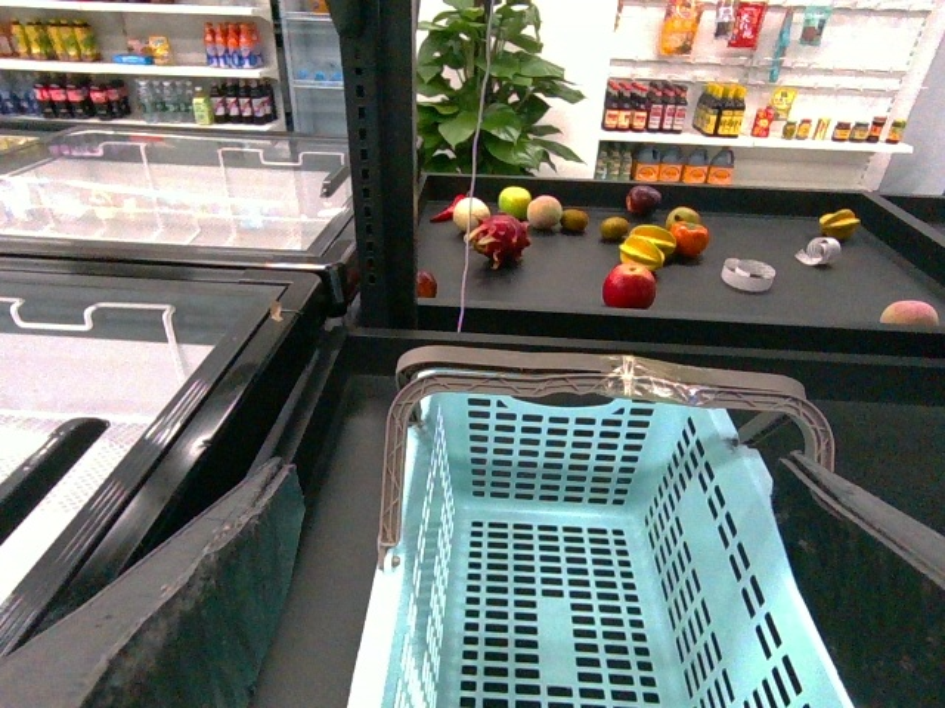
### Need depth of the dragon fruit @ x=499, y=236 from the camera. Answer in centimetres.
about 122.6 centimetres

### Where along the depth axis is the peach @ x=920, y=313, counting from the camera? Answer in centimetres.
about 104.5 centimetres

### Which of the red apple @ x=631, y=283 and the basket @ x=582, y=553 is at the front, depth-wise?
the basket

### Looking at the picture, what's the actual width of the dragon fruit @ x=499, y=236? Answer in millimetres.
about 107 millimetres

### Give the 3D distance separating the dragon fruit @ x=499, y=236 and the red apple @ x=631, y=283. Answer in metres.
about 0.300 metres

